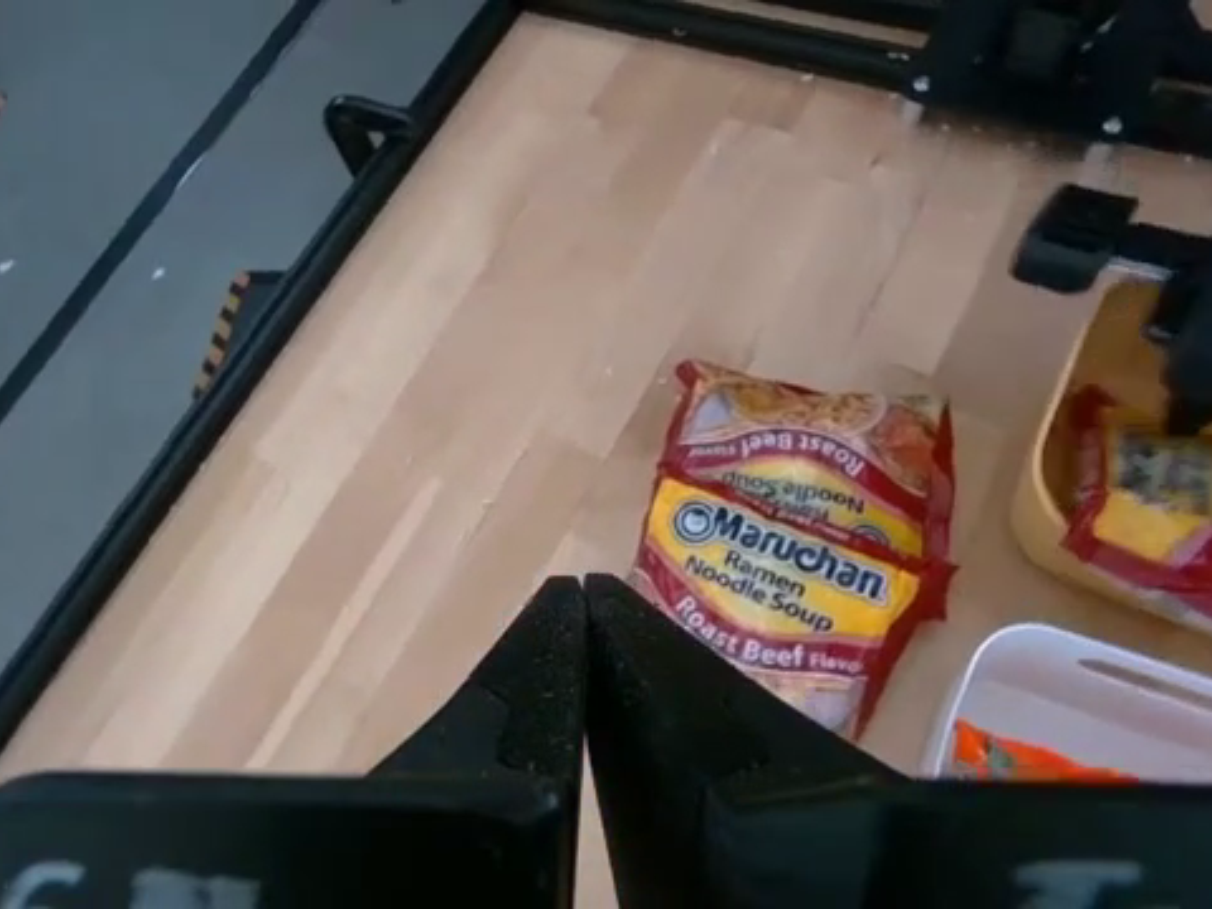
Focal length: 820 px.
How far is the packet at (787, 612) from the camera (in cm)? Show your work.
Real size ~ 12.4 cm
Edge pixels: (637, 561), (900, 651)
Size in the image = sqrt((900 - 637)**2 + (651 - 561)**2) = 278 px
Depth = focal length * real size / size in the image = 820 * 12.4 / 278 = 36.6 cm
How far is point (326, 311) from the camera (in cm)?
57.4
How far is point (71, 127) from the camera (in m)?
2.085
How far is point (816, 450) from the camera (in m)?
0.404
